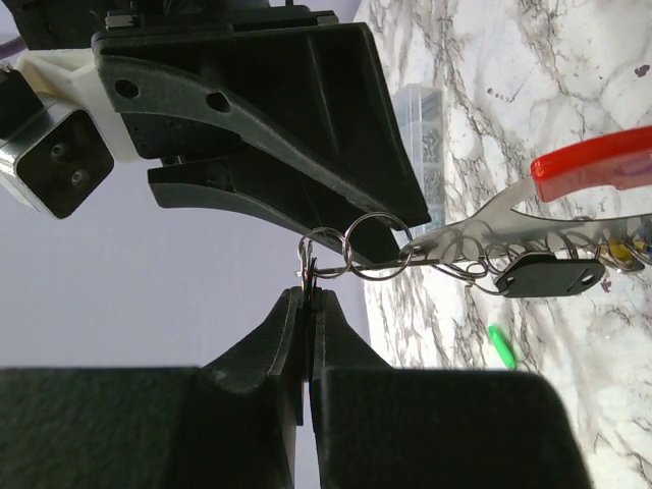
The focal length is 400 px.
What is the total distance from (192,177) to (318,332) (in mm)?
114

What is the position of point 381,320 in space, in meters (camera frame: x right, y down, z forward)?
(0.091, 0.124, 0.702)

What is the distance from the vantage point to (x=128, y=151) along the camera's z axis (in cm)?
18.7

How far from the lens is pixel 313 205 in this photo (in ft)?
0.585

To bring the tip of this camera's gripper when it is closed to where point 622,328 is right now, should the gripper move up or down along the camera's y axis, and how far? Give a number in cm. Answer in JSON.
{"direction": "down", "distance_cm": 3.9}

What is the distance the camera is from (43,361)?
61.3 cm

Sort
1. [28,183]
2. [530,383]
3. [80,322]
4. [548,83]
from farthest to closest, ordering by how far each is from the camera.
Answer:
1. [80,322]
2. [548,83]
3. [28,183]
4. [530,383]

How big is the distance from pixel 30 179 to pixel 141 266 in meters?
0.568

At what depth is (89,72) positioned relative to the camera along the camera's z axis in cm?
15.6

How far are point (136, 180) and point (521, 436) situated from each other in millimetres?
793

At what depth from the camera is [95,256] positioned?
0.670m

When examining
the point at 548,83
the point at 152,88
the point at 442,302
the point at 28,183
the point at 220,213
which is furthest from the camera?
the point at 220,213

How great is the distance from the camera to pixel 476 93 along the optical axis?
433mm

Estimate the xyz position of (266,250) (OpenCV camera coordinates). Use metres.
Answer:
(-0.120, 0.001, 0.760)

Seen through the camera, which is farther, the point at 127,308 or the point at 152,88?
the point at 127,308

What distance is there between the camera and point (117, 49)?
0.437 feet

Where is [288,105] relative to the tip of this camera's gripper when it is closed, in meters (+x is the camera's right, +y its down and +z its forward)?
(-0.009, -0.073, 0.001)

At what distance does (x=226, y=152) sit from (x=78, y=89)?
0.207 ft

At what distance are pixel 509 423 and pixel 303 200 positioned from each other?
0.506ft

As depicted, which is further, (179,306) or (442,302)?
(179,306)

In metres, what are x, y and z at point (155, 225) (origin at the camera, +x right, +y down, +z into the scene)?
(-0.311, -0.043, 0.710)

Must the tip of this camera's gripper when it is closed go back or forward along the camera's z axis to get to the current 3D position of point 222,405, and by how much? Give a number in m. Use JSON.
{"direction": "back", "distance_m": 0.105}

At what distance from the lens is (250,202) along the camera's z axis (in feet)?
0.595

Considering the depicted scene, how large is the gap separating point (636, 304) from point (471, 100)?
0.882ft

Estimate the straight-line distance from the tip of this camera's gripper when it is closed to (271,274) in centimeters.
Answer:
61.0

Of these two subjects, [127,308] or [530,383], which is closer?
[530,383]

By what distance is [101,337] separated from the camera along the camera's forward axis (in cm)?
64.2
